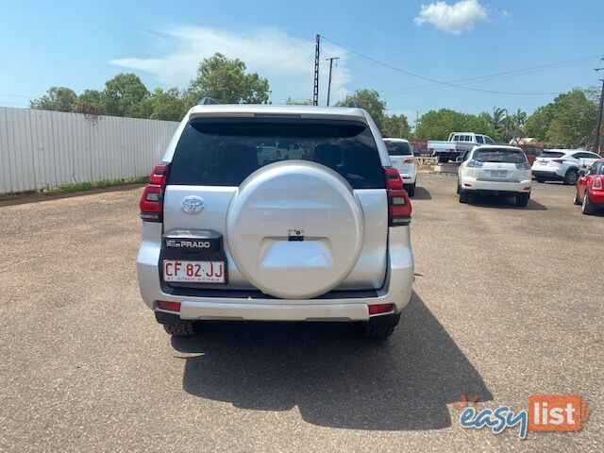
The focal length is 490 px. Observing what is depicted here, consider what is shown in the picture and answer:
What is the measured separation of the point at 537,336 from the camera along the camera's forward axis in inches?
171

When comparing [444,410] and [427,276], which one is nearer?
[444,410]

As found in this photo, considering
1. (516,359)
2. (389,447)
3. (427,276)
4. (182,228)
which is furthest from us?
(427,276)

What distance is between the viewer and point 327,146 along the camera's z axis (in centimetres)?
339

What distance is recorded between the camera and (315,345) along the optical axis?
4.06 meters

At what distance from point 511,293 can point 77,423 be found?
4.66 meters

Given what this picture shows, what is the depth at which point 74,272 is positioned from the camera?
6.10 m

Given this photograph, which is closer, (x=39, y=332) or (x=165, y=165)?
(x=165, y=165)

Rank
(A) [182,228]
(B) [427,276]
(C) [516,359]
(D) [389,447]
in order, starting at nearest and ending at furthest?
(D) [389,447], (A) [182,228], (C) [516,359], (B) [427,276]

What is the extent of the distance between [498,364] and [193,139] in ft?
9.34

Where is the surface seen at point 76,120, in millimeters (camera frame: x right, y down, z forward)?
(-7082, -3341, 15344)

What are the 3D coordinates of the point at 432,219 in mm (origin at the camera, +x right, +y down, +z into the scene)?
(2938, -159, 10961)

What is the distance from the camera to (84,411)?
3.02 meters

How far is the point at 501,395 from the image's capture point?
10.8ft

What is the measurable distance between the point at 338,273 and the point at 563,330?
2.67 m

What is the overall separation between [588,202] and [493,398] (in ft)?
34.1

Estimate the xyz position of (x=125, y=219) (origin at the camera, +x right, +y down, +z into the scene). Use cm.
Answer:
(-365, -15, 1012)

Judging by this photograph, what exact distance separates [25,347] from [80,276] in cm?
206

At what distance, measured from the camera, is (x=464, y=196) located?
1353cm

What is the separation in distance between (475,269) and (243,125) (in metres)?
4.47

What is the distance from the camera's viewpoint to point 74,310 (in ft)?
15.6

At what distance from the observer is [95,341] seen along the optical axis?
4.06m
